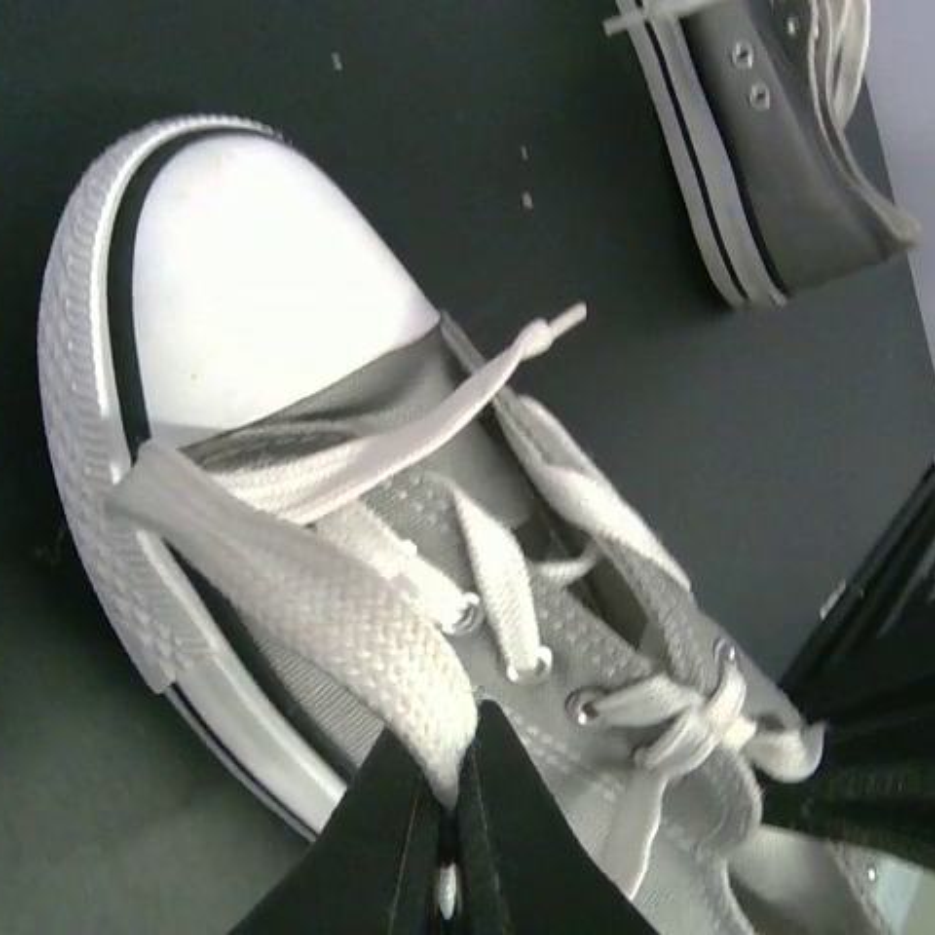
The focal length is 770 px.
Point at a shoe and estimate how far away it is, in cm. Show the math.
Position in the image: (754, 78)
Edges: (673, 162), (862, 84)
Apparent size = √((862 − 673)² + (162 − 84)²) = 204 px
True size ≈ 8.7 cm
Distance = focal length × true size ÷ apparent size = 770 × 8.7 ÷ 204 = 32.8 cm
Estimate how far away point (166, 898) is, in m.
0.146
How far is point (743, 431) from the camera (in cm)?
35.2
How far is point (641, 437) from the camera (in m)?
0.289
